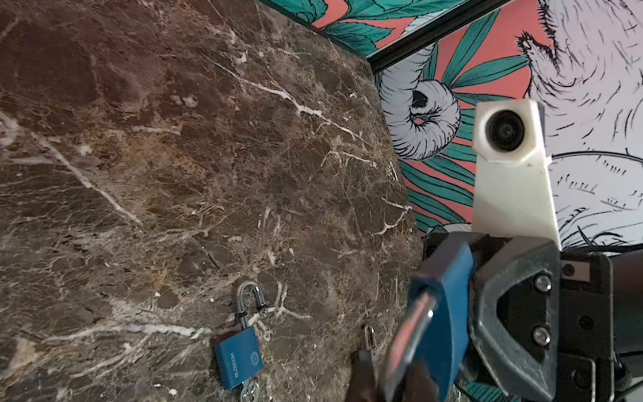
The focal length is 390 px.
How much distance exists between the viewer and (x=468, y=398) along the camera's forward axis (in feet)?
2.254

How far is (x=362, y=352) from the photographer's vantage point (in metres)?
0.475

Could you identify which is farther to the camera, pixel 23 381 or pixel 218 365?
pixel 218 365

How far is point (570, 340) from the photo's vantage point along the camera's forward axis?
0.173 metres

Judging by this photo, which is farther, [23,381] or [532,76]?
[532,76]

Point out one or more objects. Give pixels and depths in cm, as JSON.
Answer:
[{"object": "silver shackle", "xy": [410, 336], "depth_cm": 9.8}]

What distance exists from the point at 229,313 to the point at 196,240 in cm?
6.6

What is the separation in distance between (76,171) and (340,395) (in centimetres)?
31.9

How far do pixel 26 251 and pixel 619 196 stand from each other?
751 millimetres

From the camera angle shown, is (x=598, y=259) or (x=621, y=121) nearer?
(x=598, y=259)

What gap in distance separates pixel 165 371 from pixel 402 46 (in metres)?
0.705

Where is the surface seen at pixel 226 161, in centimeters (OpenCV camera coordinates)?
(-9.0, -3.9, 41.5)

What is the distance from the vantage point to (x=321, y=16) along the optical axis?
672mm

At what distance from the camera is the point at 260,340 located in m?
0.388

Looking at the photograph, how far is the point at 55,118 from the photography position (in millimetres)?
307

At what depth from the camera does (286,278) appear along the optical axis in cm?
43.5

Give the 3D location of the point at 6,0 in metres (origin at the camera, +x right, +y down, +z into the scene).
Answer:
(-0.211, -0.131, 0.304)

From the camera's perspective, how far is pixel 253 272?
1.324ft
